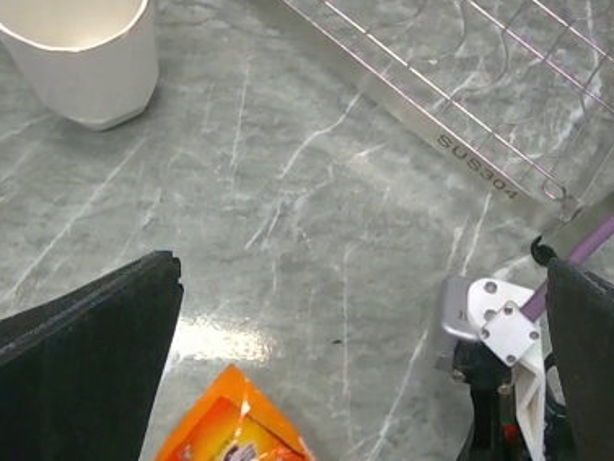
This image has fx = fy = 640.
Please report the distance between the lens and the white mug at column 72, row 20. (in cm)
38.9 cm

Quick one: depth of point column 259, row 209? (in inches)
17.3 in

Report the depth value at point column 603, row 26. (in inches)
20.8 in

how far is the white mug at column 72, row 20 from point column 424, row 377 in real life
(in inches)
12.2 in

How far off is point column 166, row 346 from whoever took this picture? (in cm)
14.9 cm

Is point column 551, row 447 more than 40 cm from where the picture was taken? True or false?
false

